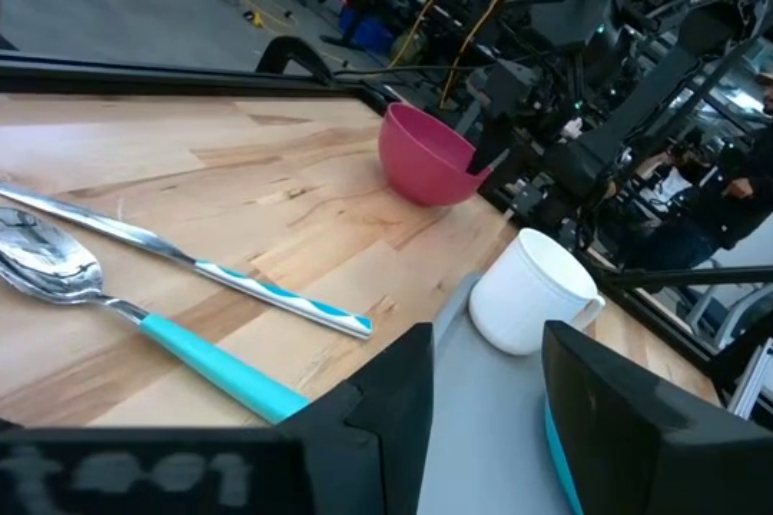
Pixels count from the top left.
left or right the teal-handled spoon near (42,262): left
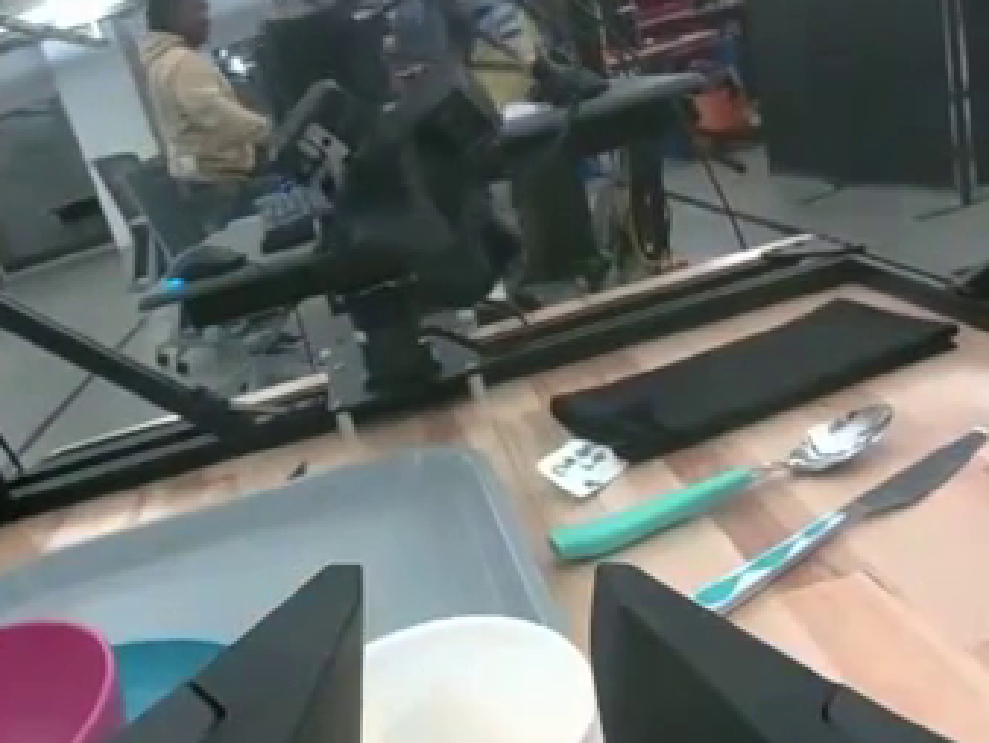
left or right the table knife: right
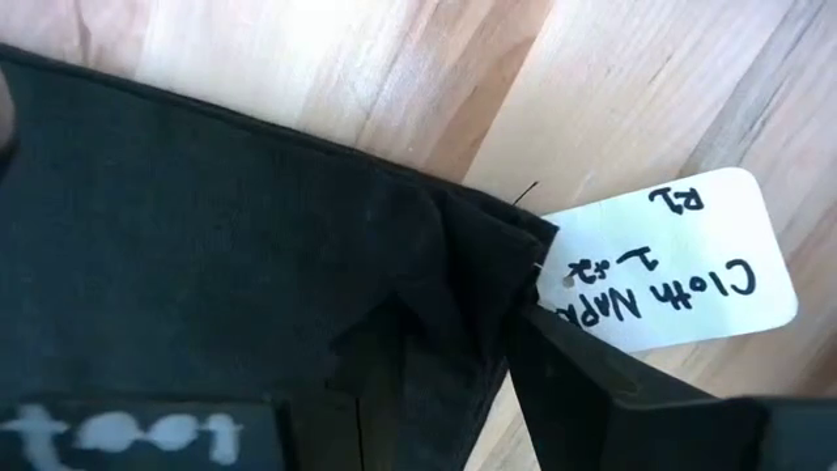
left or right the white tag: right
